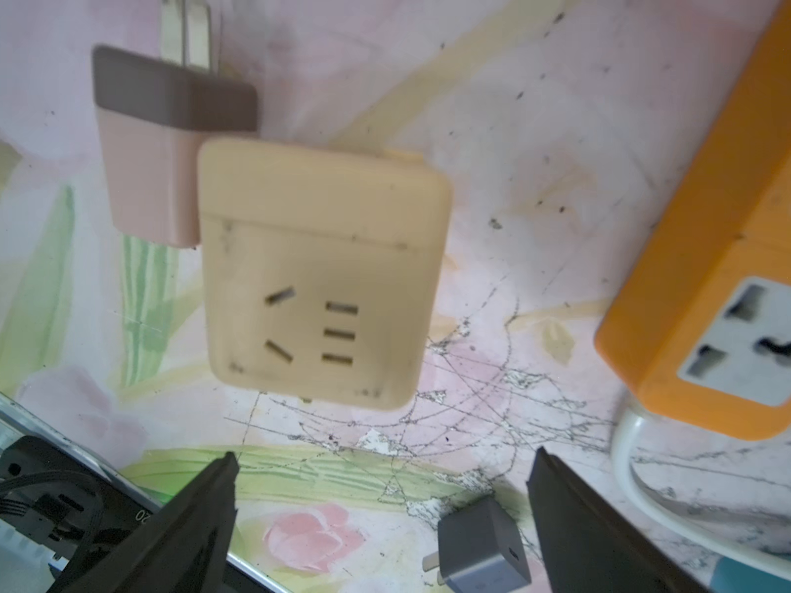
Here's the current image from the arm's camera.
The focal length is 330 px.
> To push the orange power strip seen at (718, 287) away from the grey charger seen at (482, 549), should I put my hand on the right or left side of the orange power strip seen at (718, 287), as seen from the camera?
Left
> From the camera's view, does putting your hand on the right side of the grey charger seen at (482, 549) and pushing move the grey charger seen at (482, 549) toward the orange power strip seen at (718, 287)?
No
